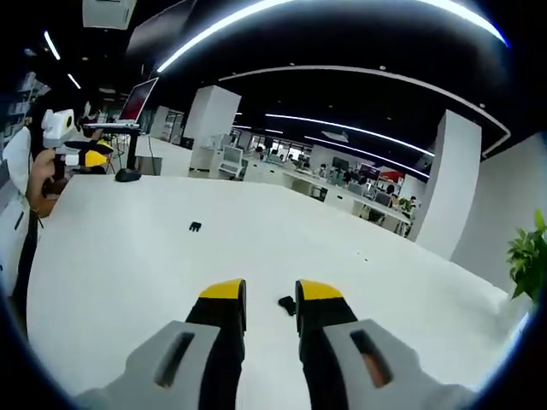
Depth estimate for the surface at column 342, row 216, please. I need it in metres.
0.81 metres.
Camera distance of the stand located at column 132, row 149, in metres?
0.75 metres.
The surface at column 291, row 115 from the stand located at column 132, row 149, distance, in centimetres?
475 centimetres.
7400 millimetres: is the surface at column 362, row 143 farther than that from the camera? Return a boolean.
False
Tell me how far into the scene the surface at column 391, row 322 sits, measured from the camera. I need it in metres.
0.18 metres.
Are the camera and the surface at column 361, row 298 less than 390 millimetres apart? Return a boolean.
True
